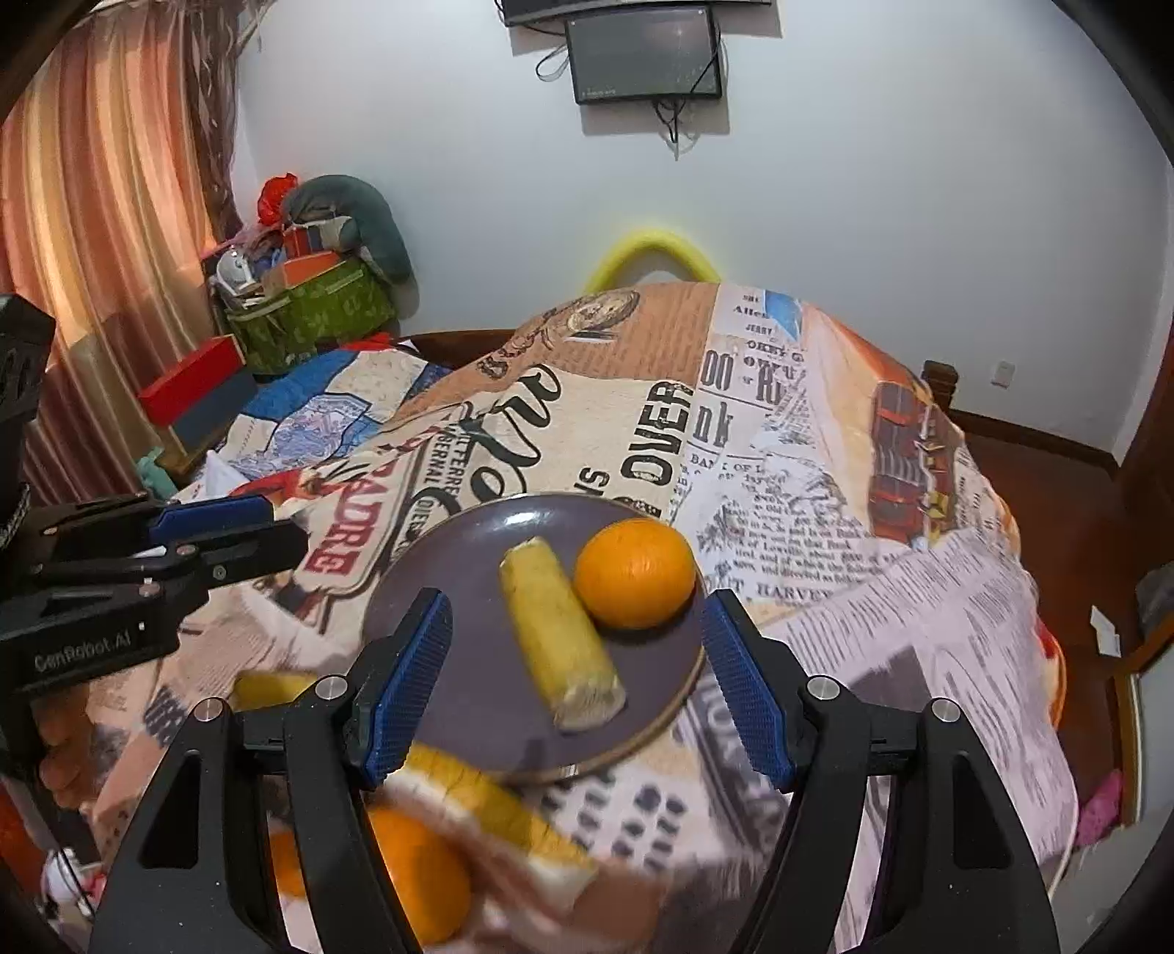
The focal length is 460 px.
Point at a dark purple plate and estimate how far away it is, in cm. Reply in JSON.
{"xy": [486, 713], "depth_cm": 20.4}
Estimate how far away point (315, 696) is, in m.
0.067
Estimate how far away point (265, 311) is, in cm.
120.0
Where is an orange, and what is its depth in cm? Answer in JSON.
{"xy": [633, 571], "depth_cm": 21.5}
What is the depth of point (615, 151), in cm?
102.6
